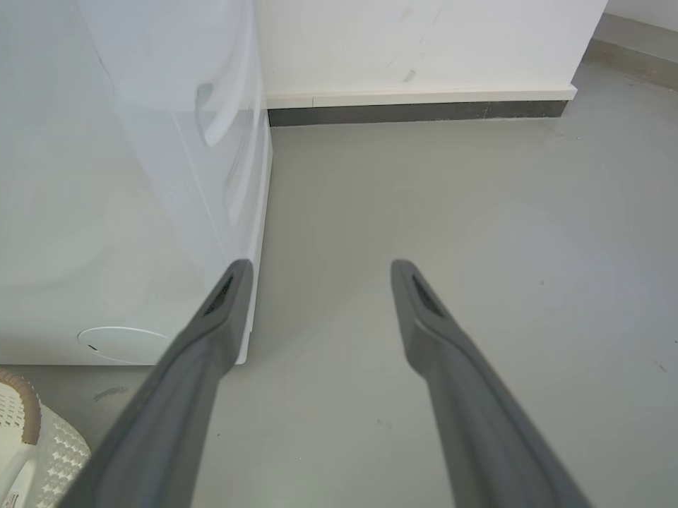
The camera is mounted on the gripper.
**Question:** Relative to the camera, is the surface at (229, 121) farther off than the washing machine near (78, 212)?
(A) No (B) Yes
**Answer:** (B) Yes

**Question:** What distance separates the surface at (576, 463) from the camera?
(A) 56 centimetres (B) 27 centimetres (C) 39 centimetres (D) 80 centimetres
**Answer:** (C) 39 centimetres

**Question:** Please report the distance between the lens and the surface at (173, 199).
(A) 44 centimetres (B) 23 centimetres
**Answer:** (B) 23 centimetres

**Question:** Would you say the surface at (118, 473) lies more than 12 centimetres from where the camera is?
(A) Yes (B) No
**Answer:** (B) No

